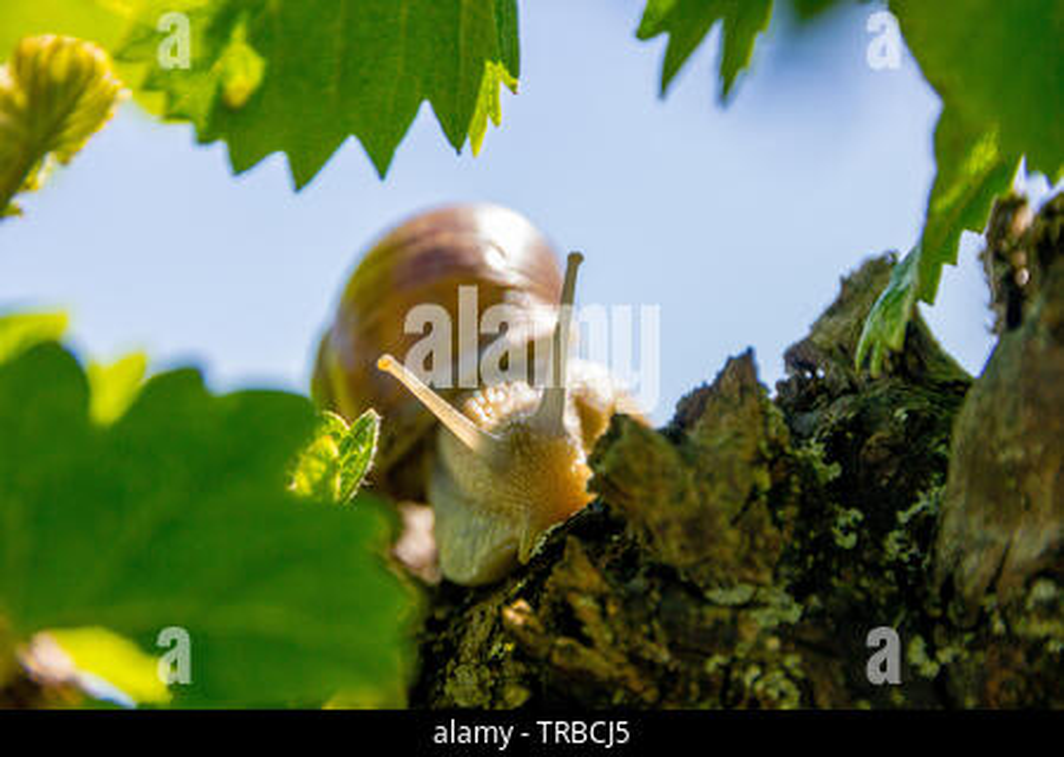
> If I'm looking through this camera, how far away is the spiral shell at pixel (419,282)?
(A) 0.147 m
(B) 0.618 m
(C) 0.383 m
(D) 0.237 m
(D)
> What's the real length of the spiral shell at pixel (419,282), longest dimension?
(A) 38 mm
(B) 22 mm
(A)
